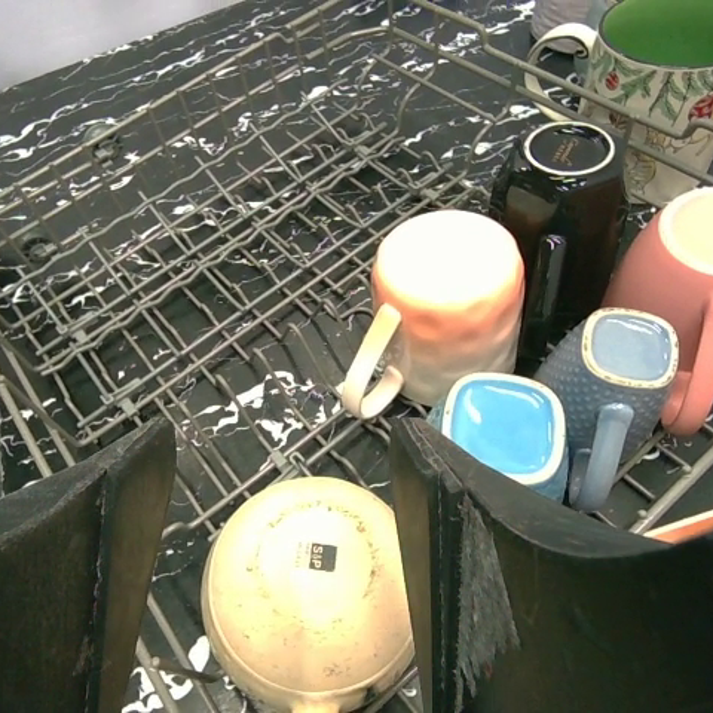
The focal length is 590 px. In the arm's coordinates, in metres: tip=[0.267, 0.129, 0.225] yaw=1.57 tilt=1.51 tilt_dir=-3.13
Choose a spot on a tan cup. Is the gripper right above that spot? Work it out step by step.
Tan cup: pixel (305, 609)
Going straight down, the gripper lands at: (332, 557)
Gap right in the image ≈ -0.011 m
Gap up in the image ≈ -0.019 m
Image right, in the arm's axes = (cos(yaw), sin(yaw)) = (cos(1.57), sin(1.57)) = (0.001, 1.000)
Image up, in the arm's axes = (-sin(yaw), cos(yaw)) = (-1.000, 0.001)
Move = gap right · image right + gap up · image up = -0.011 · (0.001, 1.000) + (-0.019) · (-1.000, 0.001) = (0.019, -0.011) m
New position = tip + move = (0.267, 0.129) + (0.019, -0.011) = (0.286, 0.118) m
Length of the move = √(0.019² + (-0.011)²) = 0.022 m
Lined up (within 0.02 m)? 0.022 ≥ 0.02, so no
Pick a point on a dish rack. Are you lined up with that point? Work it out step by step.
Dish rack: pixel (176, 271)
Going straight down, the gripper lands at: (332, 557)
Gap right in the image ≈ -0.134 m
Gap up in the image ≈ 0.277 m
Image right, in the arm's axes = (cos(yaw), sin(yaw)) = (cos(1.57), sin(1.57)) = (0.001, 1.000)
Image up, in the arm's axes = (-sin(yaw), cos(yaw)) = (-1.000, 0.001)
Move = gap right · image right + gap up · image up = -0.134 · (0.001, 1.000) + 0.277 · (-1.000, 0.001) = (-0.277, -0.134) m
New position = tip + move = (0.267, 0.129) + (-0.277, -0.134) = (-0.010, -0.005) m
Length of the move = √((-0.277)² + (-0.134)²) = 0.308 m
Lined up (within 0.02 m)? 0.308 ≥ 0.02, so no
